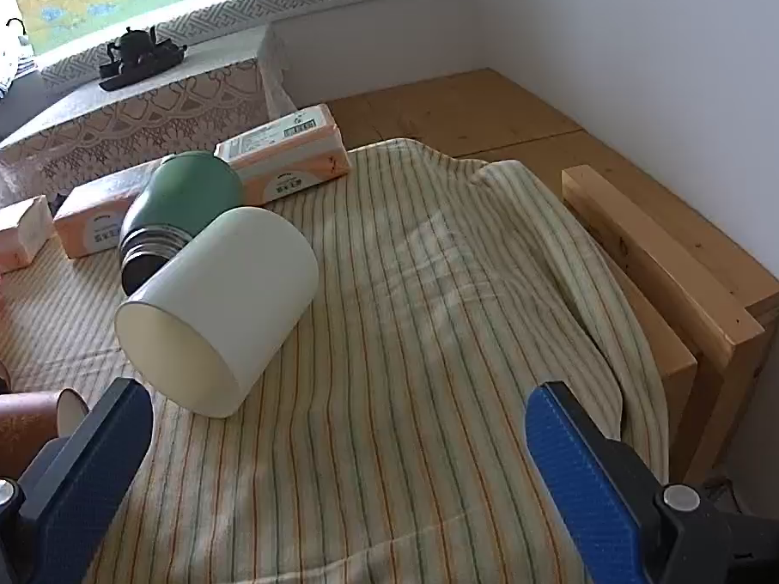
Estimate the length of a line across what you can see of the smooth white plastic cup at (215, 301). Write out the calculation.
Actual size ~ 6.8 cm
Endpoints: (165, 266), (280, 346)
Size in the image = sqrt((280 - 165)**2 + (346 - 266)**2) = 140 px
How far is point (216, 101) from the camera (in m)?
1.084
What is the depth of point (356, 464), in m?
0.207
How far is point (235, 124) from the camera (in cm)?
111.1
